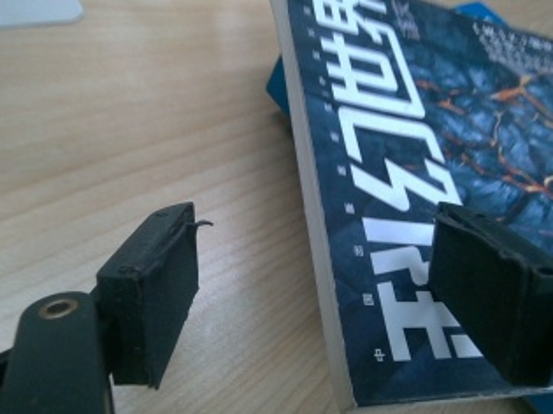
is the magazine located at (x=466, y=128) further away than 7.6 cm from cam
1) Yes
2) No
1

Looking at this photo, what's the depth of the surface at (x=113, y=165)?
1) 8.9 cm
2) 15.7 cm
2

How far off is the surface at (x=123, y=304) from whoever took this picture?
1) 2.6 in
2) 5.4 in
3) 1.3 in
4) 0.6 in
1

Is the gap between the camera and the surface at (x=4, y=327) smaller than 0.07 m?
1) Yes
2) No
2

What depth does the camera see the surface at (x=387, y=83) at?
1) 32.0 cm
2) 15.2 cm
2

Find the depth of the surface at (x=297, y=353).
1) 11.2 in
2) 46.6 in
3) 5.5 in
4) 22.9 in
3

